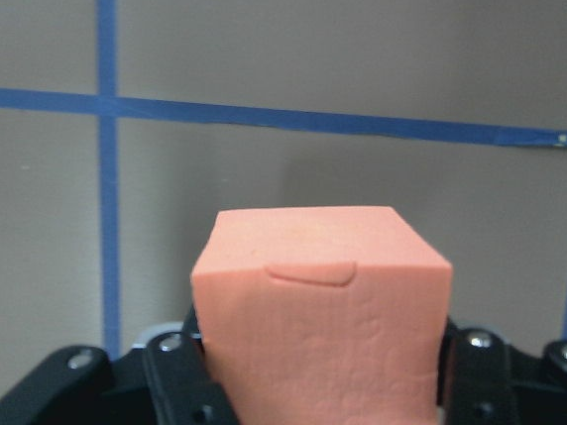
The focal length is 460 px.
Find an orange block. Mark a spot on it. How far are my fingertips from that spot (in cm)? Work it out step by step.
Where the fingertips would meet: at (310, 298), depth ≈ 15.9 cm
Orange block: at (322, 301), depth ≈ 10.7 cm
Forward = object depth - fingertip depth = 10.7 - 15.9 = -5.2 cm
Right of the fingertips ≈ -0.1 cm
Down from the fingertips ≈ -1.2 cm
Total distance = √(forward² + right² + down²) = √((-5.2)² + (-0.1)² + (-1.2)²) = 5.3 cm
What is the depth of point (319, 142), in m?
0.25
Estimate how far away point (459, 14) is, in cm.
23.3
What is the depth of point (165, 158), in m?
0.25
